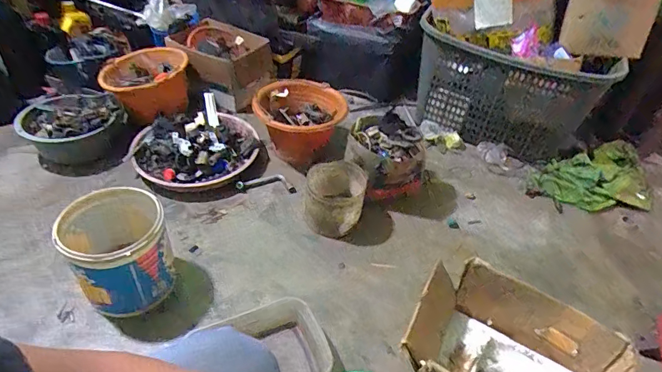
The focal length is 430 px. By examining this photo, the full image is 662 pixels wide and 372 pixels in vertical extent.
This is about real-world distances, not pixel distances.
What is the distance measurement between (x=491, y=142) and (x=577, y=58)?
0.317 m

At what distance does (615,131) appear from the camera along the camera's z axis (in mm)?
1368

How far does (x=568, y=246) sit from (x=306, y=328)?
70.0 centimetres

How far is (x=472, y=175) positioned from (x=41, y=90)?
1.319 m

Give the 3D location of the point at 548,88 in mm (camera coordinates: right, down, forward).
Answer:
(593, -266, 1162)

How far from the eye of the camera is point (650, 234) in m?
1.111

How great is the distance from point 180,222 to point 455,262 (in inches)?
26.40

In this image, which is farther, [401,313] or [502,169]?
[502,169]

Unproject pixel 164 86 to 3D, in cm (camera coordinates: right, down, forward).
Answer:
(-52.5, -31.2, 134.0)

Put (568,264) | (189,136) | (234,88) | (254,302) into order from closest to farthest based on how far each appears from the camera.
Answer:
(254,302) < (568,264) < (189,136) < (234,88)

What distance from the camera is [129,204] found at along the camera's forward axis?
0.865 m

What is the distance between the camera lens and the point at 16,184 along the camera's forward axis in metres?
1.070

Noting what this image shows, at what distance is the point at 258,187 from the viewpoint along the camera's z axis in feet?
3.761

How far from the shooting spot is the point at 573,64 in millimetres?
1145

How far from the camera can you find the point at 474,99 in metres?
1.277

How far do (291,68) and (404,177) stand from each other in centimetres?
64.8

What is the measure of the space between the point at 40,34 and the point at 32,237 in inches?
27.27

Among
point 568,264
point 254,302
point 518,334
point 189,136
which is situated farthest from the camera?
point 189,136

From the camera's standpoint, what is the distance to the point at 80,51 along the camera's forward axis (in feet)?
4.403

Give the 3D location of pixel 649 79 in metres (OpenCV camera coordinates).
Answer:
(0.960, -0.322, 1.283)

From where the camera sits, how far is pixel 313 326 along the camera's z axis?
85.2 cm

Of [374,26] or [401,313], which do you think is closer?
[401,313]
